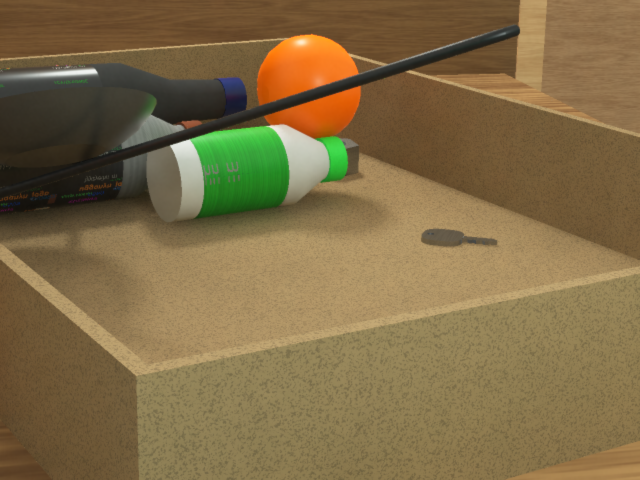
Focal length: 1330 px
Input: What's the depth to the key at [451, 238], in cm? Format: JSON
Output: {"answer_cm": 80.7}
Input: Need to know if the bottle at [240, 171] is further from the camera than the bowl at [69, 124]. Format: JSON
Output: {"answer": true}
Input: Camera-to-pixel [568, 397] range, in cm? Format: JSON
Output: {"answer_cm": 52.7}
Input: Verify: pixel [196, 435] has smaller depth from the camera than pixel [164, 305]. Format: JSON
Output: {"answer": true}
